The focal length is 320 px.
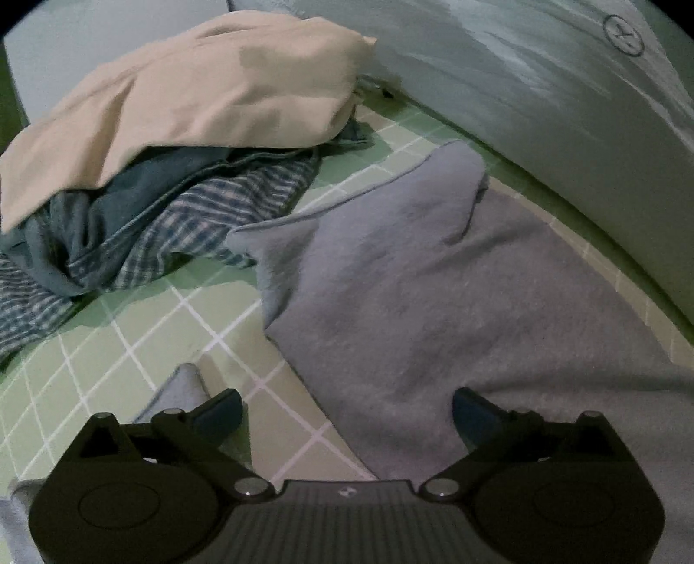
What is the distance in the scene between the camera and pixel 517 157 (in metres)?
0.23

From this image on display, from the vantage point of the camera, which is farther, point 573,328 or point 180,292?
point 180,292

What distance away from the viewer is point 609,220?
0.633 ft

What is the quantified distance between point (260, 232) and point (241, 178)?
44 millimetres

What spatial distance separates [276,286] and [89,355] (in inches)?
5.36

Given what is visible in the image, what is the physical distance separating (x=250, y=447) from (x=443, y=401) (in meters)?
0.09

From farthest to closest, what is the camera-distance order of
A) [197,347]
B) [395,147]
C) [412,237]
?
[395,147] > [412,237] > [197,347]

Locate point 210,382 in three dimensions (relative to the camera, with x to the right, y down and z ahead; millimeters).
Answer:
(-71, 35, 152)

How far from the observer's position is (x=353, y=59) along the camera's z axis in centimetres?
17.4

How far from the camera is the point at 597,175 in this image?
0.17m

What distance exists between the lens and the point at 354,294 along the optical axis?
0.550ft

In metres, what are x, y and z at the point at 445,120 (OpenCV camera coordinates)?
(0.107, -0.216, 0.298)

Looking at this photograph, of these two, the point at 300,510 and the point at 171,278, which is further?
the point at 171,278

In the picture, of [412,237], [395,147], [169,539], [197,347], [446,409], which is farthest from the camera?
[395,147]

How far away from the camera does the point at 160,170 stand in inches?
6.06

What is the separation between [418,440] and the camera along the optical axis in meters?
0.13

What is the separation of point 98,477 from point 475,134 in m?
0.34

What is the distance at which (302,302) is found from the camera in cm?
16.6

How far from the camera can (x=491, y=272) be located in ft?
0.58

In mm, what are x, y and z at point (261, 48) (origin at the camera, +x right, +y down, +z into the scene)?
(-59, -178, 153)

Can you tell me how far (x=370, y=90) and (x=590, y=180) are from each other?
277 millimetres

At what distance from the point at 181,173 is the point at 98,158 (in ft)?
0.25

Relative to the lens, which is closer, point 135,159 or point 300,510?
point 300,510
